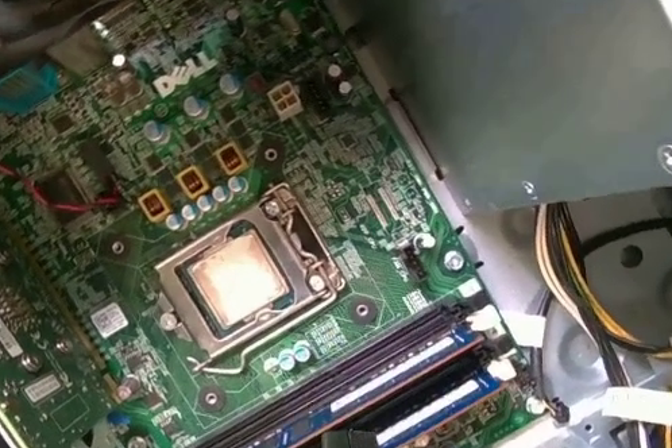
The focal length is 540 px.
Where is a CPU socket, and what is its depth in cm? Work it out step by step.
Pixel: (261, 273)
Edges: (183, 328), (320, 238)
Span in pixels = sqrt((320 - 183)**2 + (328 - 238)**2) = 164 px
Actual span ~ 6.9 cm
Distance from the camera = focal length * actual span / span in pixels = 540 * 6.9 / 164 = 22.7 cm
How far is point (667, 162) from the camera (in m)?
0.096
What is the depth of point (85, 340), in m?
0.223
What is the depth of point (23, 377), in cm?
17.4
